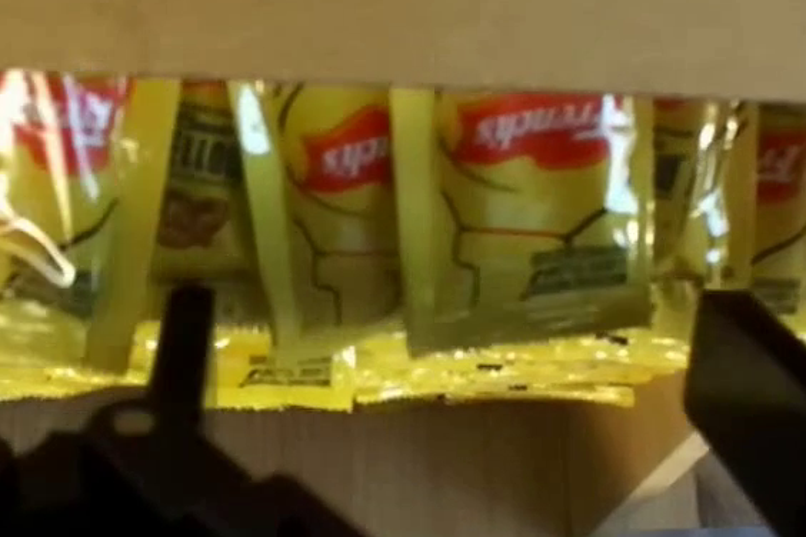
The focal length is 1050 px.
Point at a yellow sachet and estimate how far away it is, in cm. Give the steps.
Position in the image: (528, 160)
Edges: (398, 222), (651, 209)
Apparent size = √((651 - 398)² + (222 - 209)²) = 253 px
True size ≈ 3.7 cm
Distance = focal length × true size / apparent size = 1050 × 3.7 / 253 = 15.4 cm
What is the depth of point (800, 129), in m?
0.16
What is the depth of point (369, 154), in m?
0.14
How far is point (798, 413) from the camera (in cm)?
13.1
